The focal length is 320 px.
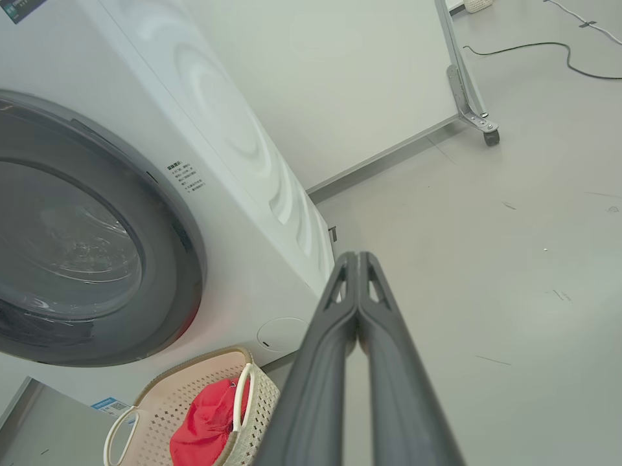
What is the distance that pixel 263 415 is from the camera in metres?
0.471

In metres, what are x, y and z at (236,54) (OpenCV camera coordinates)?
(-0.177, -0.430, 0.821)

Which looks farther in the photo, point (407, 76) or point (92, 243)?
point (407, 76)

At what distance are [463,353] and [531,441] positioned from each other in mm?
138

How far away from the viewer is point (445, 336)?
0.465 meters

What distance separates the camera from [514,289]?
1.509ft

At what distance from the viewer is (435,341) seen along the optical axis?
0.469 metres

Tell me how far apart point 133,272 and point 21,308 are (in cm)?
18.4

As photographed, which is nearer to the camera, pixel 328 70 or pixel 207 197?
pixel 207 197

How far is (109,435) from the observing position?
1.704 ft

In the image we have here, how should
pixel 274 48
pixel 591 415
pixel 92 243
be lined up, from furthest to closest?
pixel 274 48 → pixel 92 243 → pixel 591 415

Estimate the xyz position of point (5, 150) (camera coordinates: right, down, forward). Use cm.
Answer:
(-33.5, -9.0, 37.8)

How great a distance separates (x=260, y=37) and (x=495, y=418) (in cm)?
89.3

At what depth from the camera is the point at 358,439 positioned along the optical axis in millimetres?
424

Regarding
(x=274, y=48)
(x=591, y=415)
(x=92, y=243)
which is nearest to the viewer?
(x=591, y=415)

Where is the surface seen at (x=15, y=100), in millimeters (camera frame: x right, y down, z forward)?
(-301, -135, 352)

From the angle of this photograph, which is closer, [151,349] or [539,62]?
[151,349]

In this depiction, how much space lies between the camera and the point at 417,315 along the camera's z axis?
526 mm

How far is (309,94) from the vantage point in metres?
0.862

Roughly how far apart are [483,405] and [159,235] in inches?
18.23

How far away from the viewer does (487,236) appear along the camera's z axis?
1.892 feet

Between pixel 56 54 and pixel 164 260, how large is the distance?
0.245 meters

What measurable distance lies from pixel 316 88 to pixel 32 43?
618 millimetres
